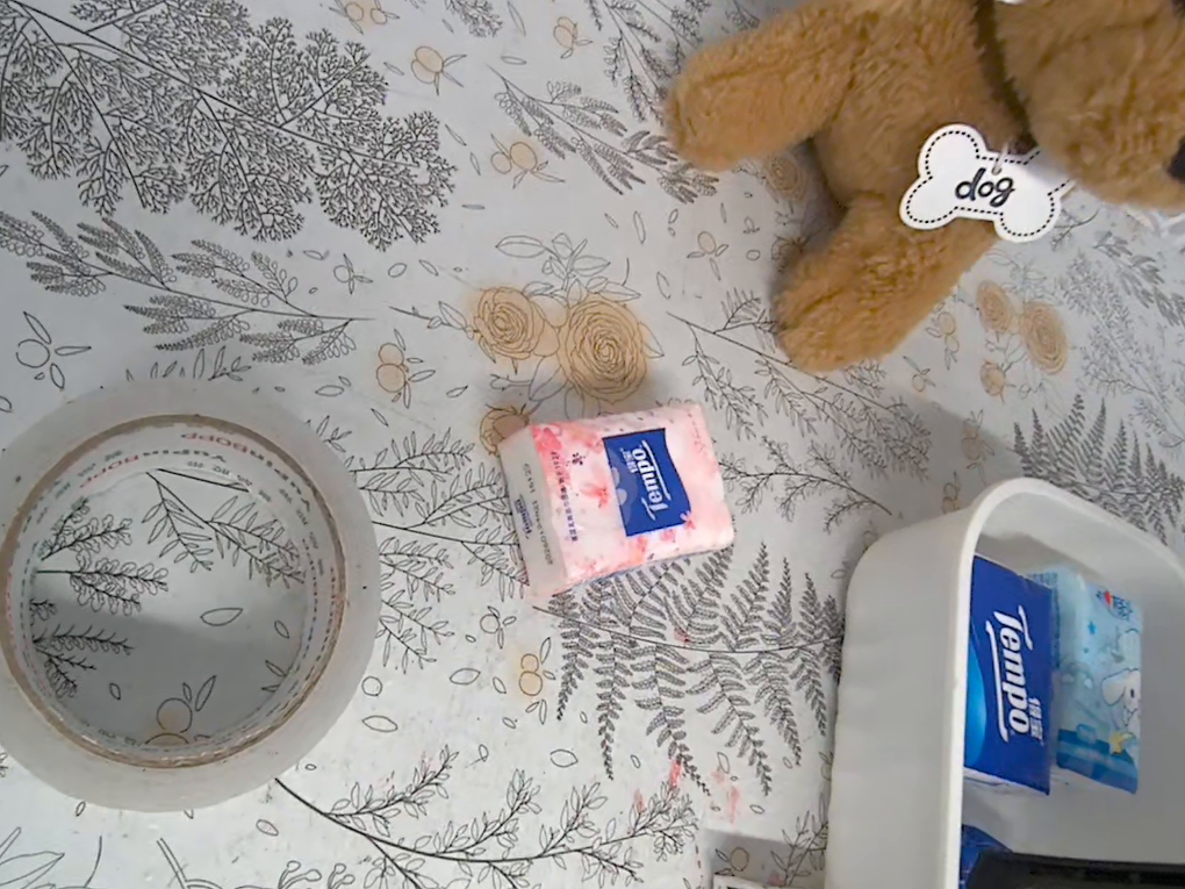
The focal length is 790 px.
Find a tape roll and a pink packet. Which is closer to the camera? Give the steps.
Tape roll: pixel (160, 554), depth ≈ 23.0 cm
Pink packet: pixel (609, 481), depth ≈ 26.3 cm
Compare the depths: 23.0 < 26.3
Closer: tape roll
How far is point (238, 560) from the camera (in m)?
0.239
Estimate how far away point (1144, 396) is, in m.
0.467
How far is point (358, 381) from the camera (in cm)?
26.4
